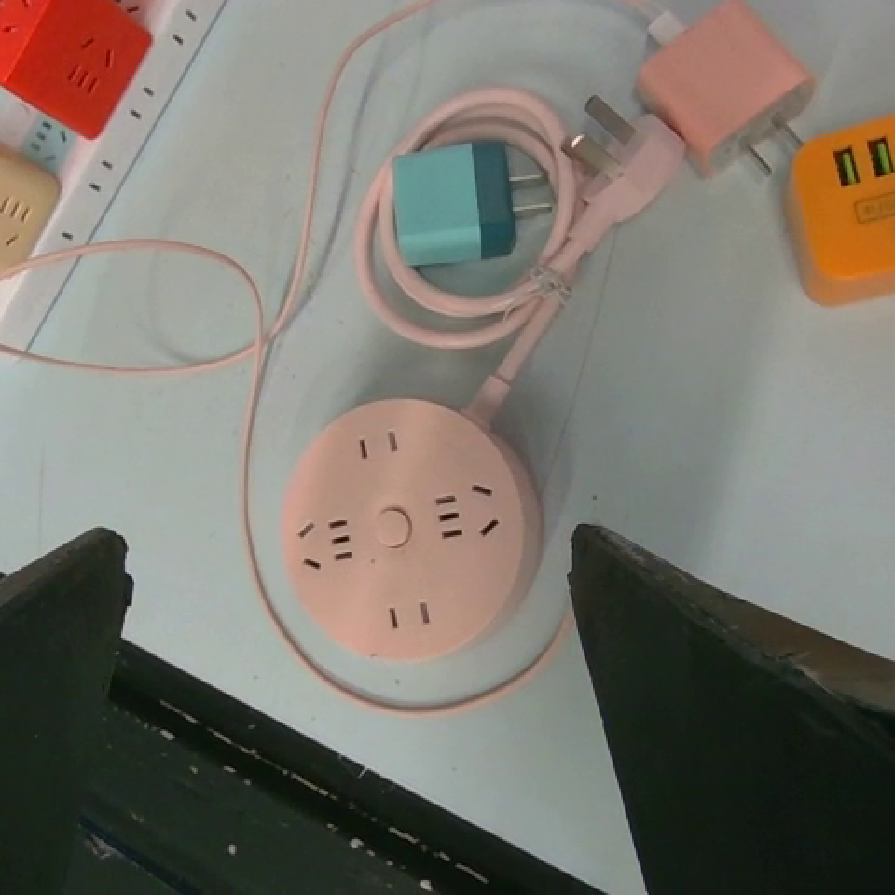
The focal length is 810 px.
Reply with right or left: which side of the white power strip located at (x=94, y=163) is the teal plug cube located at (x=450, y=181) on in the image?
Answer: right
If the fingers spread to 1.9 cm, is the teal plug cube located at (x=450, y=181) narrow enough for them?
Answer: no
